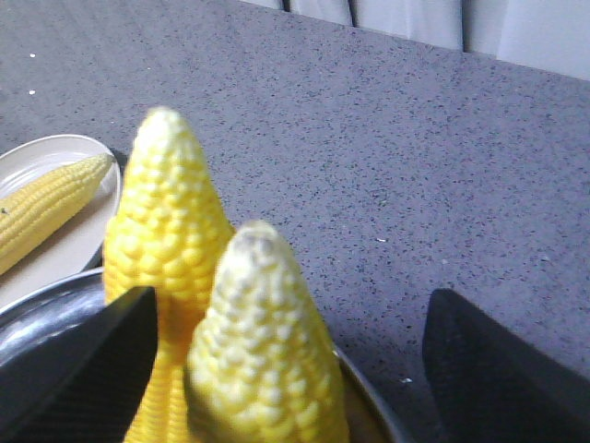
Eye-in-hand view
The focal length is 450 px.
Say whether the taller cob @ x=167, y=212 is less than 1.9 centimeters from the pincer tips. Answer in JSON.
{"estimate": false}
